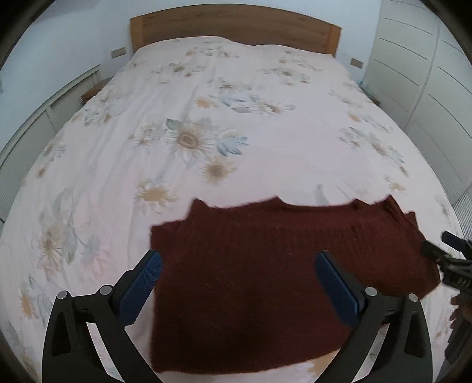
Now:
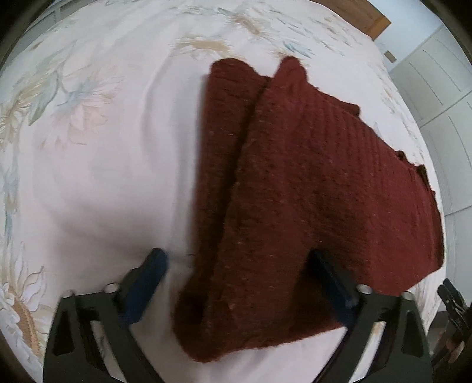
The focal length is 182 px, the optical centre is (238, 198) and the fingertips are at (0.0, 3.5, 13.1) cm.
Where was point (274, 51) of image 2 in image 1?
[206, 167]
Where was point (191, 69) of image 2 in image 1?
[144, 228]
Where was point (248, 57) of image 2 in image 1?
[181, 194]
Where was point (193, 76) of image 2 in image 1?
[145, 234]
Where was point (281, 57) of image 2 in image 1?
[210, 174]
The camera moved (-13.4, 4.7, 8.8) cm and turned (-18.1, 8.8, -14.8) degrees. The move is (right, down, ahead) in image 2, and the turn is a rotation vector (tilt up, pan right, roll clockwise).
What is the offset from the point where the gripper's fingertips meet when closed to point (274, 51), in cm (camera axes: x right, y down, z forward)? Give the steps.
Match in image 1: (206, 167)
Lens distortion: too large to triangulate
Depth ≈ 19.7 cm
Right of the camera ≈ 5.3 cm
Down from the camera ≈ -21.8 cm
From the fingertips = (right, down, depth) - fingertips = (5.3, -21.8, 19.7) - (0.0, 3.5, 13.1) = (5.3, -25.3, 6.6) cm
Would the fingertips close on that exact spot? no
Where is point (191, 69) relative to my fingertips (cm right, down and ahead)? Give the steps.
Match in image 1: (144, 228)
Lens distortion: too large to triangulate
Depth ≈ 14.0 cm
Right of the camera ≈ -4.6 cm
Down from the camera ≈ -12.6 cm
From the fingertips = (right, down, depth) - fingertips = (-4.6, -12.6, 14.0) - (0.0, 3.5, 13.1) = (-4.6, -16.1, 0.9) cm
Would the fingertips close on that exact spot? no
